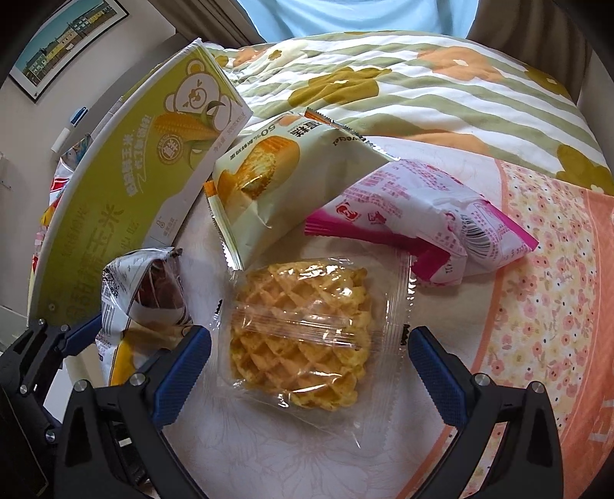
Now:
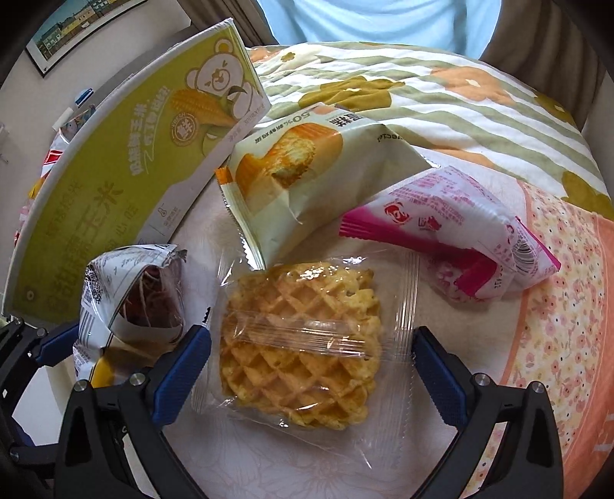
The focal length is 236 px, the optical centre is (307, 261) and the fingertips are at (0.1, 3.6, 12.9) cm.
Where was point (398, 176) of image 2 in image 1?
[359, 174]
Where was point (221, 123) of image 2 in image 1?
[204, 137]
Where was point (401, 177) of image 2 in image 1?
[362, 175]
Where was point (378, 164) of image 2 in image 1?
[340, 165]
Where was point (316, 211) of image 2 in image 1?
[286, 214]
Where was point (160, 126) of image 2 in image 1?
[148, 150]
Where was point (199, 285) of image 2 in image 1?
[199, 285]
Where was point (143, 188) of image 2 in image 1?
[140, 206]
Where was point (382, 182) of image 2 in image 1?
[346, 180]
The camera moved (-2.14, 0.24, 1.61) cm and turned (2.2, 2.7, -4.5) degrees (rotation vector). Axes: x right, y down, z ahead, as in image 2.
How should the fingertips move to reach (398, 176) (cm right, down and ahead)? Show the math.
Match in image 1: (359, 174)
Lens distortion: too large to triangulate
Estimated depth ≈ 11.4 cm
Right of the camera ≈ 4.9 cm
Down from the camera ≈ -4.6 cm
Offset = (right, down, depth) - fingertips = (4.9, -4.6, 11.4) - (0.1, 3.6, 12.9) = (4.8, -8.2, -1.5) cm
Between the fingers? no
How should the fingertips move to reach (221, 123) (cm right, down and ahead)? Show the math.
Match in image 1: (204, 137)
Lens distortion: too large to triangulate
Estimated depth ≈ 16.8 cm
Right of the camera ≈ -7.5 cm
Down from the camera ≈ -11.9 cm
Offset = (right, down, depth) - fingertips = (-7.5, -11.9, 16.8) - (0.1, 3.6, 12.9) = (-7.6, -15.5, 3.9) cm
Between the fingers? no
